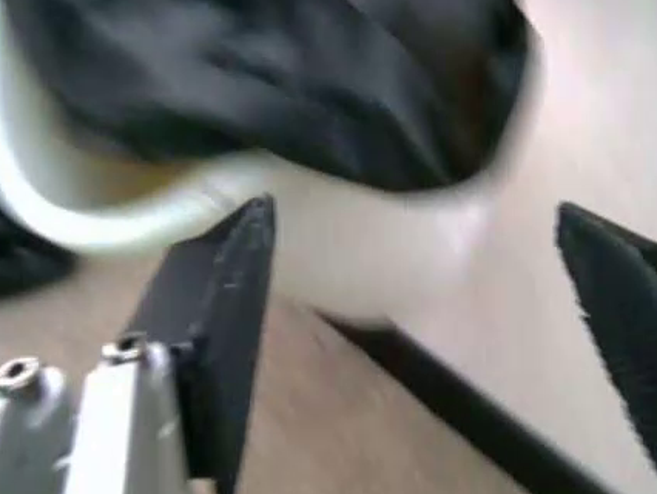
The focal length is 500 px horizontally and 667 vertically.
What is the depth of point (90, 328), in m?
0.608
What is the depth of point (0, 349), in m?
0.561
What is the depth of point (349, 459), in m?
0.555
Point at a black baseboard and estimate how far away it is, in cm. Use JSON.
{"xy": [549, 476], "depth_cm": 49.7}
